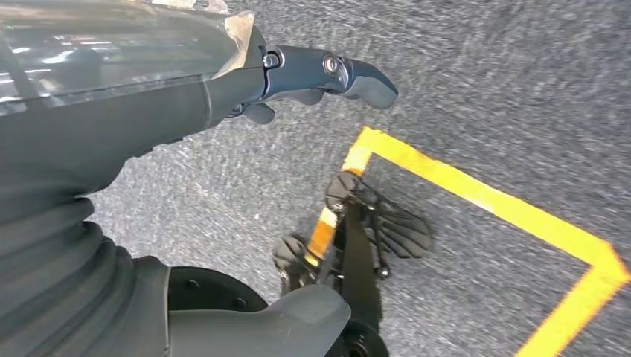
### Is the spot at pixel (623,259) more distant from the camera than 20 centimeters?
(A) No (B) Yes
(B)

